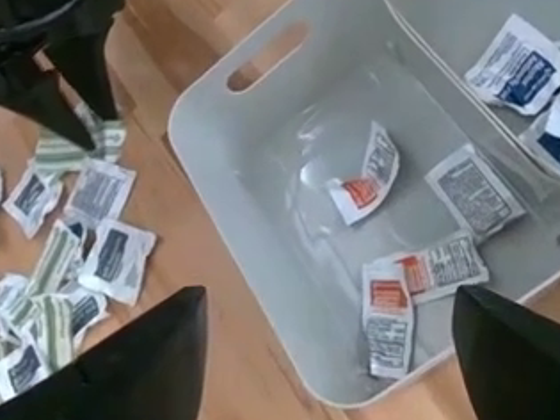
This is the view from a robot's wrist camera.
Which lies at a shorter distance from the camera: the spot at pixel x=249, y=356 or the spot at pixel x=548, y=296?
The nearer one is the spot at pixel x=548, y=296.
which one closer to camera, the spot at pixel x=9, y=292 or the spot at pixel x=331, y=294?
Looks like the spot at pixel x=331, y=294.
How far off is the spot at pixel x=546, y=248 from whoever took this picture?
The camera is 11.4 inches from the spot at pixel x=546, y=248.
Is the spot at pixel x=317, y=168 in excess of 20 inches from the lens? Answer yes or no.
no
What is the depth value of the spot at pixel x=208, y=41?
The spot at pixel x=208, y=41 sits about 17.2 inches away.
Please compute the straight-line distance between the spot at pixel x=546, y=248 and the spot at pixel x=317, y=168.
About 5.5 inches.
